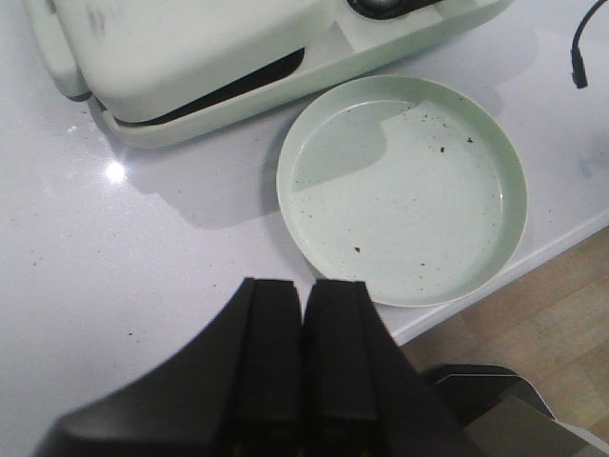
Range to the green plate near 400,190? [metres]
0.367 m
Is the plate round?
Yes, it's round.
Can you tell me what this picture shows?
A round, pale green plate sits on a white table next to a light-coloured appliance, with dark gripper fingers reaching in from the bottom.
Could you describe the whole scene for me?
A white tabletop holds an empty, pale green round plate with a few dark specks on it, and a pale appliance with rounded edges sits at the top. Dark gripper fingers reach up from the bottom edge, and a thin dark cable hangs in the upper right. Past the table's edge, a brownish wood-look floor and a dark object with a shiny rim are visible at the lower right.
